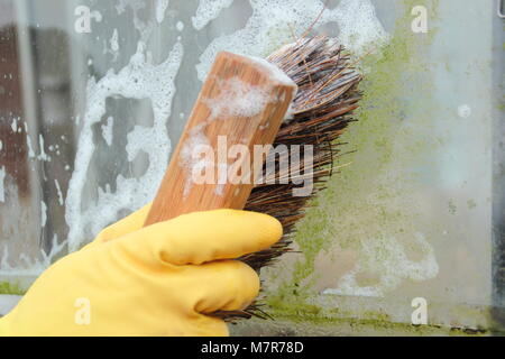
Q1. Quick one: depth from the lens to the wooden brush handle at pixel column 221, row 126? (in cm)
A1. 47.6

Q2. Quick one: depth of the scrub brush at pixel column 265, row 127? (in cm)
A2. 47.2

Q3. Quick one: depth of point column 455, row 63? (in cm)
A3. 62.0

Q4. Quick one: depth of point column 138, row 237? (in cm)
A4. 47.1

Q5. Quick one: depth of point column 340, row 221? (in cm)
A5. 66.1

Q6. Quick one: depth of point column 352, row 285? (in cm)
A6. 65.9

